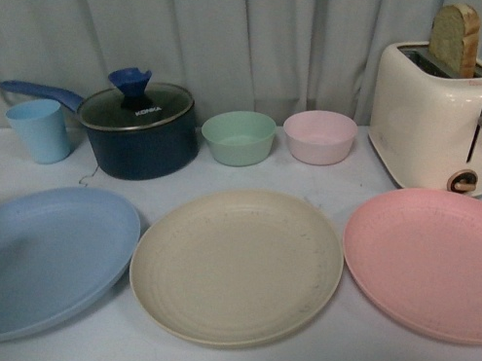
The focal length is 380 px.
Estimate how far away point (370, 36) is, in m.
0.597
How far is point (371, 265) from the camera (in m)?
0.427
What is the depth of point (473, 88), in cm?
46.7
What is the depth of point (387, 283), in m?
0.408
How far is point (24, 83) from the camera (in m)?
0.608
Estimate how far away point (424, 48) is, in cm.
58.3
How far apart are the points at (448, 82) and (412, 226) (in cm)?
19.1
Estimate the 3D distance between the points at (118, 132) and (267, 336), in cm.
38.5
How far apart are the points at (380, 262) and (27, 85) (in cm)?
60.4
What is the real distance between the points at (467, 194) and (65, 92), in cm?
62.5
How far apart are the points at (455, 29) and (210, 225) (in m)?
0.412
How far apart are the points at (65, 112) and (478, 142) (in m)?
0.592
